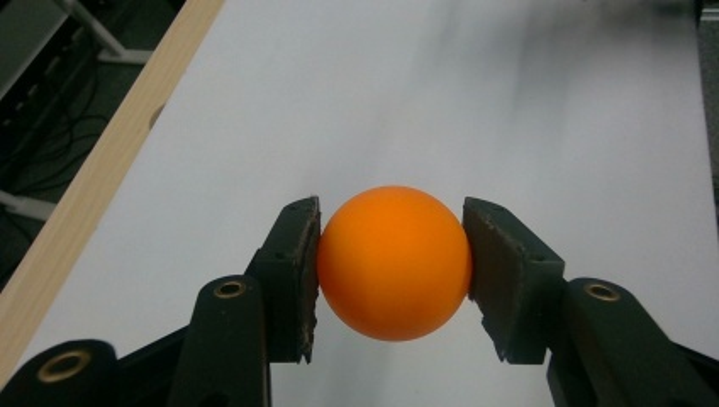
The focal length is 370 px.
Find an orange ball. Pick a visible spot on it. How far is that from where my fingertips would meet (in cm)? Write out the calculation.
Where the fingertips would meet: pixel (392, 224), depth ≈ 11.2 cm
Orange ball: pixel (392, 250), depth ≈ 7.2 cm
Forward = object depth − fingertip depth = 7.2 − 11.2 = -4.0 cm
Right of the fingertips ≈ -0.4 cm
Down from the fingertips ≈ 0.3 cm
Distance = √(forward² + right² + down²) = √((-4.0)² + (-0.4)² + 0.3²) = 4.0 cm
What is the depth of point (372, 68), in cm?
36.8
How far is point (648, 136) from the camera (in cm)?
27.7
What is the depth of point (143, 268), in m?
0.327
